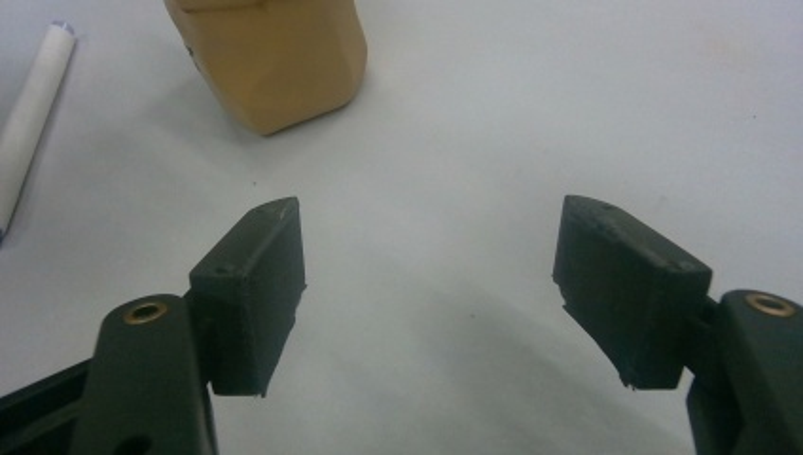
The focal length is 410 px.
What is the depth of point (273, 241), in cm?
8.3
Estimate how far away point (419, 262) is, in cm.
14.3
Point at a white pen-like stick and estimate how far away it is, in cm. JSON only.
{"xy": [33, 105], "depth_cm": 19.4}
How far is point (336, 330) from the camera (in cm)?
13.2
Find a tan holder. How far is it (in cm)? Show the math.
Pixel: (279, 61)
Opposite edges: (197, 68), (364, 68)
Span in pixels = 364 − 197 = 167 px
Real span ≈ 6.6 cm
Distance = focal length × real span ÷ span in pixels = 410 × 6.6 ÷ 167 = 16.2 cm
